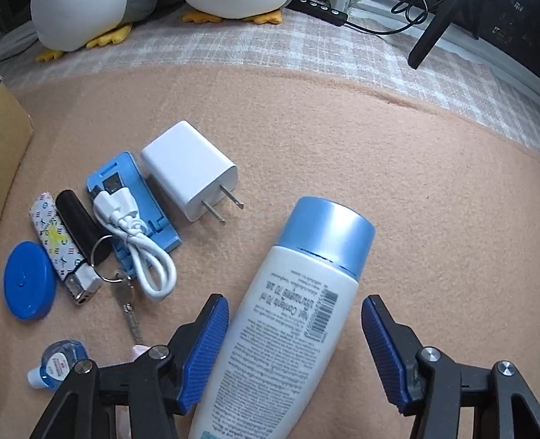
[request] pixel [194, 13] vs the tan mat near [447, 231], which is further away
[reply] pixel [194, 13]
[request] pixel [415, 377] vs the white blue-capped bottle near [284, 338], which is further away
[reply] white blue-capped bottle near [284, 338]
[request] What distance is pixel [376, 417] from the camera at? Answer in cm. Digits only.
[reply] 11.3
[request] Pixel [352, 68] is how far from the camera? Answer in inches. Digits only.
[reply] 8.1
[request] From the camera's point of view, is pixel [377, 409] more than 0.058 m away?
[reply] Yep
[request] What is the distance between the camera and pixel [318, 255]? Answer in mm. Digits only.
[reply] 105
